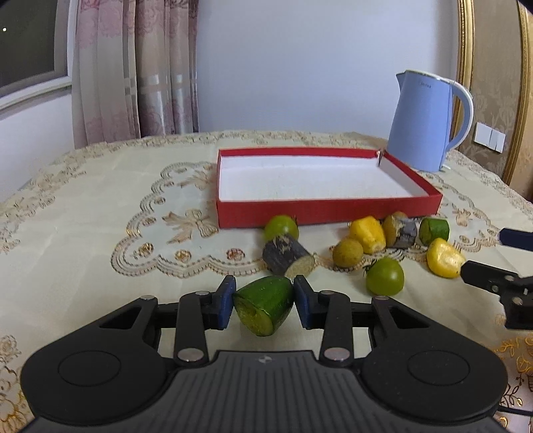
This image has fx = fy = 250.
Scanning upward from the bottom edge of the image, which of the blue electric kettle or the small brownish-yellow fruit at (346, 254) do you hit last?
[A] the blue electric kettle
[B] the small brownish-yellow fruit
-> A
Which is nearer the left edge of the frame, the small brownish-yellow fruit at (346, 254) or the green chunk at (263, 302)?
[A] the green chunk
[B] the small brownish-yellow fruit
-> A
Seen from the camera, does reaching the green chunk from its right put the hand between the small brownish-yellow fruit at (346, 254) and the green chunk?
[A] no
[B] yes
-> B
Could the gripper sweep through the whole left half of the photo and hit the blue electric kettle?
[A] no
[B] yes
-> A
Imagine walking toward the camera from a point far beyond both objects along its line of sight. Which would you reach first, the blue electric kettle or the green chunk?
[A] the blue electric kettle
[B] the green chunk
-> A
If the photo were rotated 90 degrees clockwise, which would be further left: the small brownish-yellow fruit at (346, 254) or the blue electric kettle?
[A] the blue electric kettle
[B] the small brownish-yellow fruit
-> B
